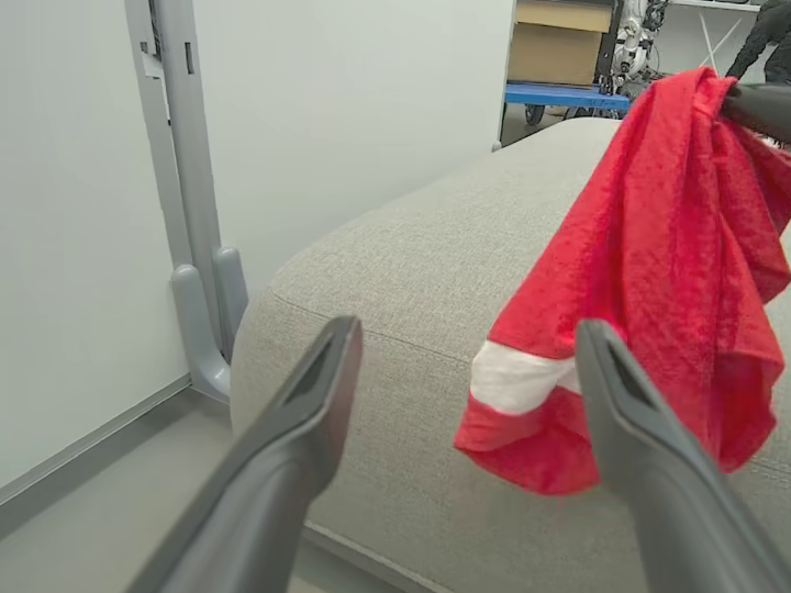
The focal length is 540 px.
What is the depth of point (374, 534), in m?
0.460
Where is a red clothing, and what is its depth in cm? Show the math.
Location: (664, 265)
Edges: (552, 238), (774, 380)
Apparent size = √((774 - 552)² + (380 - 238)²) = 264 px
Physical size ≈ 12.2 cm
Depth = focal length × physical size / apparent size = 540 × 12.2 / 264 = 25.0 cm
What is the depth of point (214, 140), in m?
0.667
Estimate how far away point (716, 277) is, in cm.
24.7
